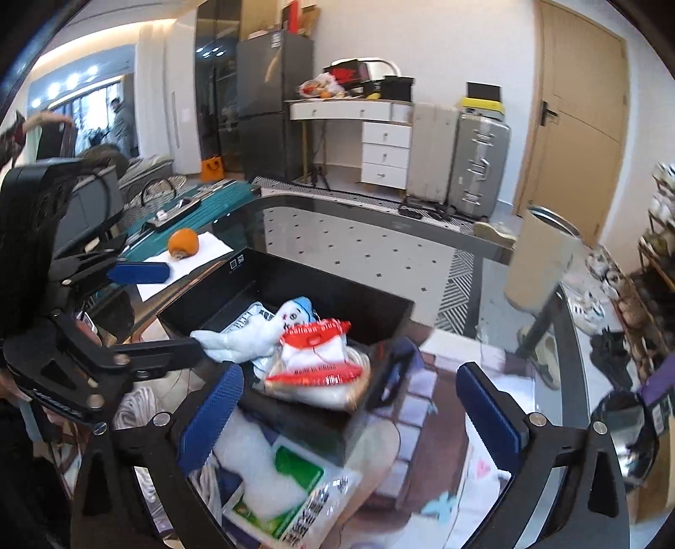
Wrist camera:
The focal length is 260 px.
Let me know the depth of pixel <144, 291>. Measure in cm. 30.3 centimeters
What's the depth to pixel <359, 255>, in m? 0.393 meters
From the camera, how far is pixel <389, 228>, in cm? 47.3 centimeters
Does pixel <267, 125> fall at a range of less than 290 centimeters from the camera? yes
